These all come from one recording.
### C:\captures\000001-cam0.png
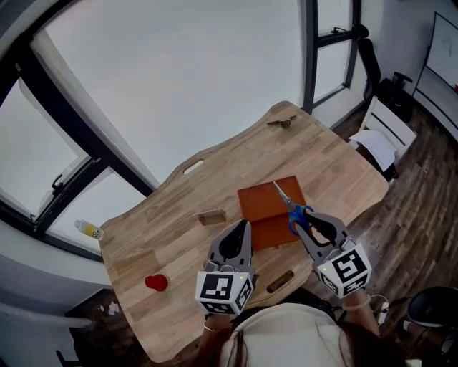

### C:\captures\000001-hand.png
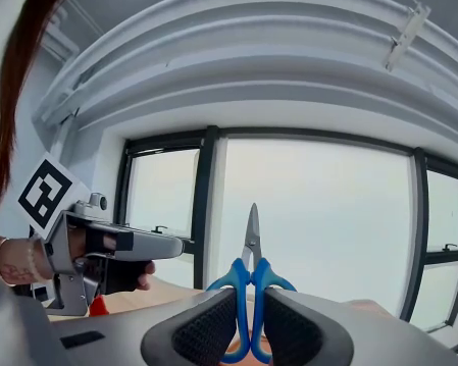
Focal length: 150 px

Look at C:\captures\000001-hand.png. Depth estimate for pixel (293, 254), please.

The camera is 87.7 cm from pixel (293, 254).

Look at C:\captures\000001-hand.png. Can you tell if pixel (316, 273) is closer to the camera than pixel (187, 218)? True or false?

True.

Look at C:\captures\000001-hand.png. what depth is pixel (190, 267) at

Roughly 99.7 cm.

